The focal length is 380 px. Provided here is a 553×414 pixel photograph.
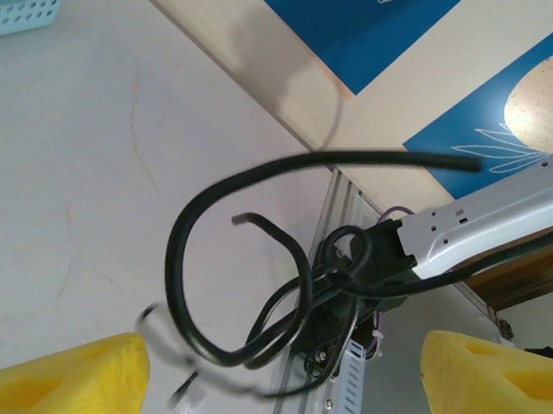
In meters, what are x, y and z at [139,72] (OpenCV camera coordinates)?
(-0.185, -0.182, 0.509)

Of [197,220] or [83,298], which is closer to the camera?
[83,298]

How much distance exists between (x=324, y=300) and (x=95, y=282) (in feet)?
0.87

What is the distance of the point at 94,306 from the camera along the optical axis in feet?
1.02

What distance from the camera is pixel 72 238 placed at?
0.33m

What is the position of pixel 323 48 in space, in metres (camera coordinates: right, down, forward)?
(0.078, -0.263, 0.622)

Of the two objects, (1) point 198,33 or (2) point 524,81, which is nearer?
(2) point 524,81

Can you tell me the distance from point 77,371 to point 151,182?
1.212 feet

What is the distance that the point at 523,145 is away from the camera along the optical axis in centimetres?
62.4

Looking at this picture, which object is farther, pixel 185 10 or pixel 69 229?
pixel 185 10

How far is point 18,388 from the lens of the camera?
7.0cm

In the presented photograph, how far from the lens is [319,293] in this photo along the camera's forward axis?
18.52 inches

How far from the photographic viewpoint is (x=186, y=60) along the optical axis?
59.9cm

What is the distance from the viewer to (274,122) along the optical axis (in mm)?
677

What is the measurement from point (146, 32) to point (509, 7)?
525 millimetres

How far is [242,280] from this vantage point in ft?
1.42

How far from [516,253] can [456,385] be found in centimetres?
34.7

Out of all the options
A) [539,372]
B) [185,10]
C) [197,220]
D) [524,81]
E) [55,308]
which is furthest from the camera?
[185,10]

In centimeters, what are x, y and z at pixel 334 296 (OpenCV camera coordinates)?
(7.3, 11.2, 47.0)

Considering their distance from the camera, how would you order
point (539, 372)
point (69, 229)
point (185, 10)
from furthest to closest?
point (185, 10) → point (69, 229) → point (539, 372)

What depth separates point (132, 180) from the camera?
0.41m

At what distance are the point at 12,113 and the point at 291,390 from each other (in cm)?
39.4

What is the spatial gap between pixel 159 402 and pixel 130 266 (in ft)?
0.40
